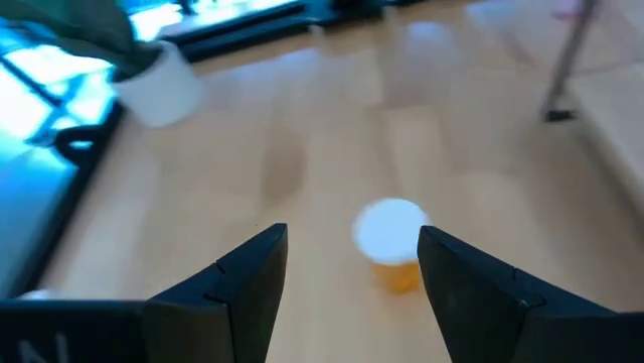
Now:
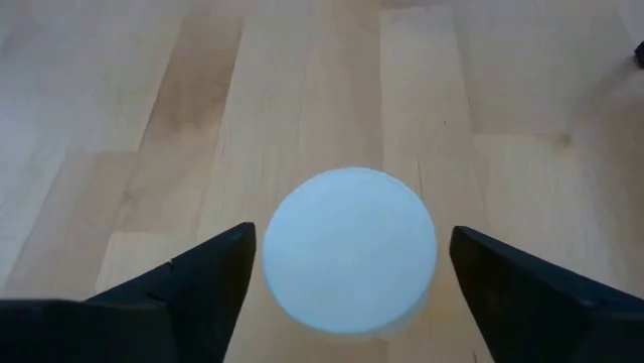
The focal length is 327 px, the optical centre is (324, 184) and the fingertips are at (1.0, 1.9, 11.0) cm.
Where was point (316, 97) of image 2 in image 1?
[357, 168]
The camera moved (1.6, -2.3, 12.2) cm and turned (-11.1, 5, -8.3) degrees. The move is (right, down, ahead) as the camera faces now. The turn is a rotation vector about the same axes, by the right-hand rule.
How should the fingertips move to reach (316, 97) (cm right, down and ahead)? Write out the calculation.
Same point in image 1: (357, 168)
Lens distortion: small
Corrected for the turn = (357, 168) rotated by (11.1, -5, 8.3) degrees = (336, 107)
Shift in x = 336 - 316 = 20 px
Pixels from centre = 336 - 324 = 12 px
Depth = (focal length × move right - pixels from centre × move ahead) / shift = (327 × 1.6 - 12 × 12.2) / 20 = (523.2 - 146.4) / 20 = 376.8 / 20 = 18.8 cm
Right of the camera = (x - centre x) × depth / focal length = (316 - 324) × 18.8 / 327 = -0.5 cm
Down from the camera = (y - centre y) × depth / focal length = (97 - 184) × 18.8 / 327 = -5.0 cm
From the fingertips = (right, down, depth) - fingertips = (-0.5, -5.0, 18.8) - (1.0, 1.9, 11.0) = (-1.5, -6.9, 7.8) cm
Between the fingers? no
